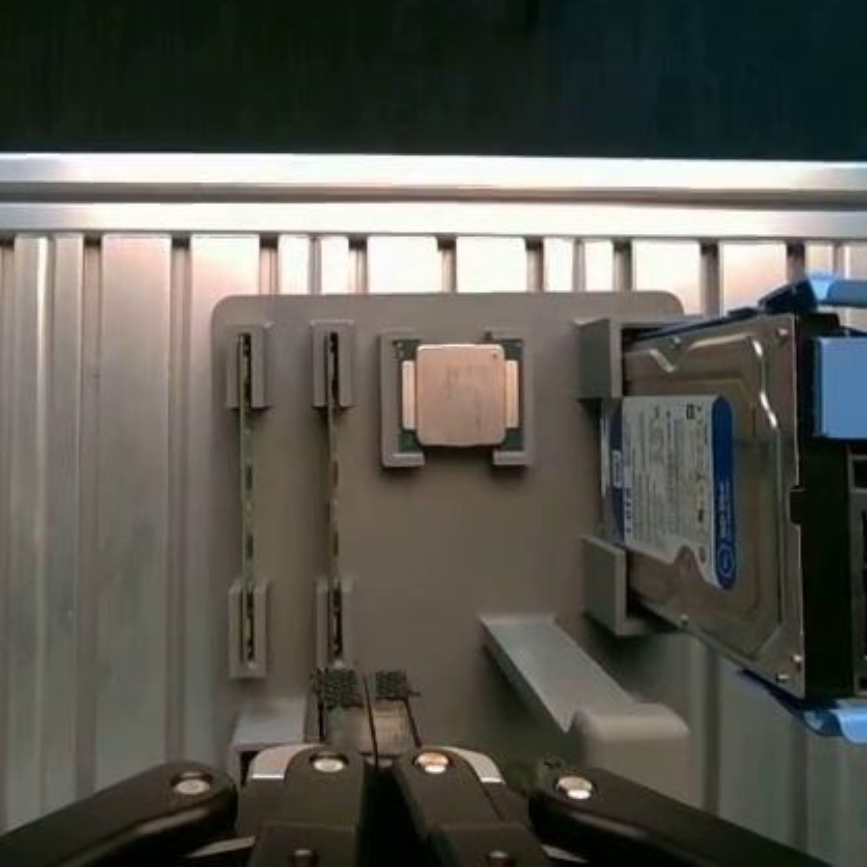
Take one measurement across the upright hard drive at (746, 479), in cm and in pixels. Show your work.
Actual span ≈ 10.2 cm
Edges: (746, 316), (746, 668)
Span in the image = 668 − 316 = 352 px
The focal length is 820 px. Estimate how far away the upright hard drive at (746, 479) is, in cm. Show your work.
Distance = focal length × actual span / span in the image = 820 × 10.2 / 352 = 23.8 cm
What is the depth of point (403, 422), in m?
0.35
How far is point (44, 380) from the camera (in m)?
0.37
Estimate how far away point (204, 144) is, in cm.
119.9
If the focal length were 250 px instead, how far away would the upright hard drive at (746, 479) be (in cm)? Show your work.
Distance = focal length × actual span / span in the image = 250 × 10.2 / 352 = 7.2 cm
